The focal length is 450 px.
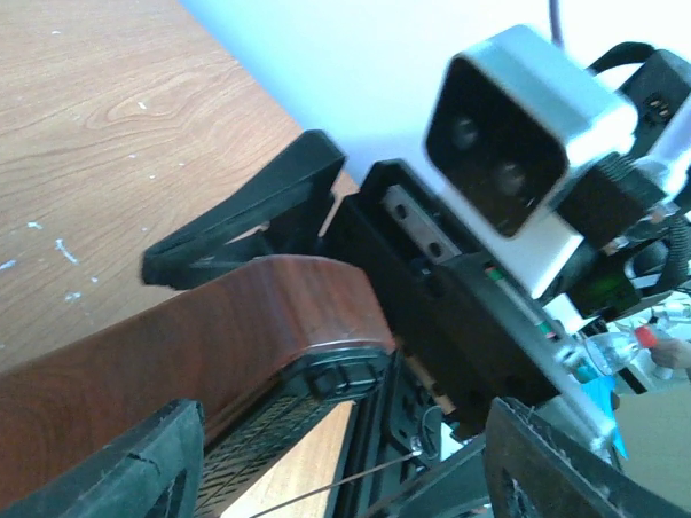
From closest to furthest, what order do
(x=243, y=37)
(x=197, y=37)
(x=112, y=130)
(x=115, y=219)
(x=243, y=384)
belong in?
(x=243, y=384), (x=115, y=219), (x=112, y=130), (x=197, y=37), (x=243, y=37)

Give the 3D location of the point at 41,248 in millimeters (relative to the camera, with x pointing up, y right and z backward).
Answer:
(7, -186, -269)

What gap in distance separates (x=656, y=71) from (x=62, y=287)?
0.313 metres

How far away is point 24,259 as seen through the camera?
0.845ft

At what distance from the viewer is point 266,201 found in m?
0.150

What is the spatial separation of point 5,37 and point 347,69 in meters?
0.410

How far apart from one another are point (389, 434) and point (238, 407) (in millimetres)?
322

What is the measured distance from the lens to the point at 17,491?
0.421 ft

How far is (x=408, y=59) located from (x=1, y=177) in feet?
1.660

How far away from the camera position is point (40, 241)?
0.271m

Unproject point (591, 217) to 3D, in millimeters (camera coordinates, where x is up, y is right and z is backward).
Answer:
(11, 62, -113)

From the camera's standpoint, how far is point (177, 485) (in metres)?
0.082

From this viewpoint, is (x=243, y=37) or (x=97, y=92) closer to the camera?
(x=97, y=92)

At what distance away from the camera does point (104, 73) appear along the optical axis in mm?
401

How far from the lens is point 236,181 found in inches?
17.98

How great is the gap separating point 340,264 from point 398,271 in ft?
0.184

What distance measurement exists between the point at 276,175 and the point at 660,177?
10.9cm

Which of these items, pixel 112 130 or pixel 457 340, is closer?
pixel 457 340

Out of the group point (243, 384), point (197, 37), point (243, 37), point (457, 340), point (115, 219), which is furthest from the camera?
point (243, 37)

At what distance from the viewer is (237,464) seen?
0.397ft

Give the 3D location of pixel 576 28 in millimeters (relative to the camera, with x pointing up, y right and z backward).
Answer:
(279, 280, -544)

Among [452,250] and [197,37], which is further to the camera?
[197,37]

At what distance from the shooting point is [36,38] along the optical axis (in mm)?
363
